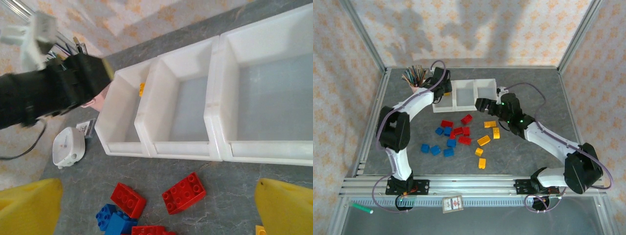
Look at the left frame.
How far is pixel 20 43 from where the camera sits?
0.250m

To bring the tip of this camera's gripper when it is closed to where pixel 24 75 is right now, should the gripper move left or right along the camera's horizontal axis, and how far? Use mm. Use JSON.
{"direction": "left", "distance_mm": 157}

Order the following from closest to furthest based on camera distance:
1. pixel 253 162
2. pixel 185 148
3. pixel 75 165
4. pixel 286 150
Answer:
pixel 286 150 → pixel 253 162 → pixel 185 148 → pixel 75 165

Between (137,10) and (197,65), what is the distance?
298 mm

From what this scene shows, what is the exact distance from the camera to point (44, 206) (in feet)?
0.259

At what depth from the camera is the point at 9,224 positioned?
0.203ft

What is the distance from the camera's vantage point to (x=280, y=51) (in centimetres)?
28.1

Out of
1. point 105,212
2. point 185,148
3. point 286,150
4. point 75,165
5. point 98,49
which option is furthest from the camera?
point 98,49

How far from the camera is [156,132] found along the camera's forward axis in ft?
1.054

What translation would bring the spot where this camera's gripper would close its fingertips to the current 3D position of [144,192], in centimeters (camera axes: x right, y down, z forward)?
(-2.4, 9.9, 24.1)

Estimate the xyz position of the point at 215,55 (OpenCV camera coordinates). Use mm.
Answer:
(83, -87, 274)

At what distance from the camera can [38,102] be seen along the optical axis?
0.221 meters

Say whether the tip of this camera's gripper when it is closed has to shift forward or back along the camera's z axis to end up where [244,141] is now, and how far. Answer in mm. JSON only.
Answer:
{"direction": "forward", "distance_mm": 136}

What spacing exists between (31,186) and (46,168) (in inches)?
23.45

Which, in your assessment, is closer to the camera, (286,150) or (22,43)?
(286,150)

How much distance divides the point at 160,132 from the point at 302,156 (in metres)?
0.198

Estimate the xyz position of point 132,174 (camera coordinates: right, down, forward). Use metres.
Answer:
(-0.052, 0.114, 0.371)

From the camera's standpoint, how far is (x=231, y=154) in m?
0.240

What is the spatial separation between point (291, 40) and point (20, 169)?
77.0 cm

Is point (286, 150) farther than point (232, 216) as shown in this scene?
No

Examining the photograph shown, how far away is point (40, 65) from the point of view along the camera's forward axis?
9.09 inches

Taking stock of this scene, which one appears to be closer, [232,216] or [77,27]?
[232,216]

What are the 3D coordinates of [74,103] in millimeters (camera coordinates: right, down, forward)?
(-101, -14, 229)

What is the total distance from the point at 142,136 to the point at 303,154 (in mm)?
211

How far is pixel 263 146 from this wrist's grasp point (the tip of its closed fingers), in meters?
0.172

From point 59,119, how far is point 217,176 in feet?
2.087

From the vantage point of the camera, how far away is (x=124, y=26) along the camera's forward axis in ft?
1.941
